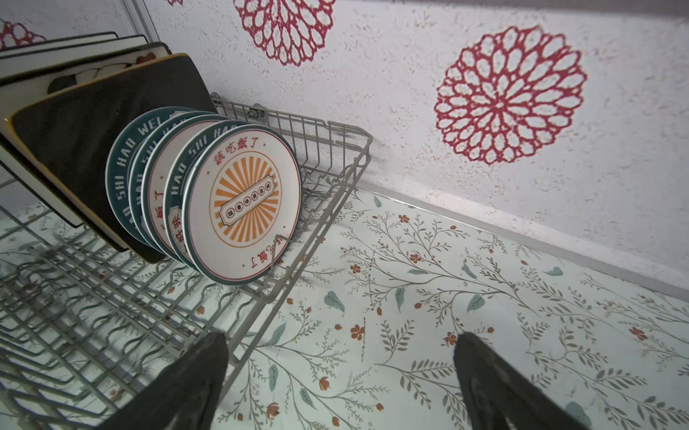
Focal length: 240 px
If the plate seen at (242, 189) stays put, which way does the dish rack seen at (104, 315) go to reach it, right or left?
Answer: right
Relative to where the plate seen at (242, 189) is in the frame, is the dish rack seen at (104, 315) up or down?
Answer: down
do the fingertips overshoot the plate seen at (242, 189) when the gripper goes 9 centimetres forward?
Answer: No
